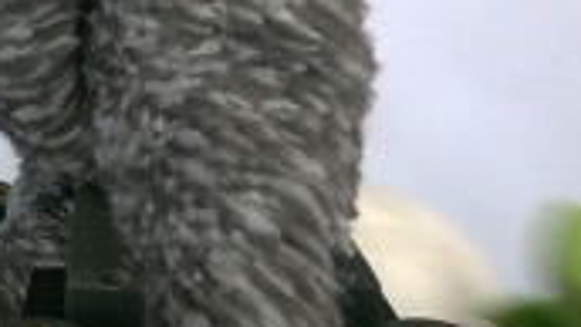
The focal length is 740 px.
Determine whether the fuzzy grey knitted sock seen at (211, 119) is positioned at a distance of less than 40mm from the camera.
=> No.
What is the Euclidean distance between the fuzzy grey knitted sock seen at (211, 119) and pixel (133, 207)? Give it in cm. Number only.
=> 1.4
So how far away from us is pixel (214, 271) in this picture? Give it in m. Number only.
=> 0.073
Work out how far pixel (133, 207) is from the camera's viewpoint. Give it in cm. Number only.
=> 8.1
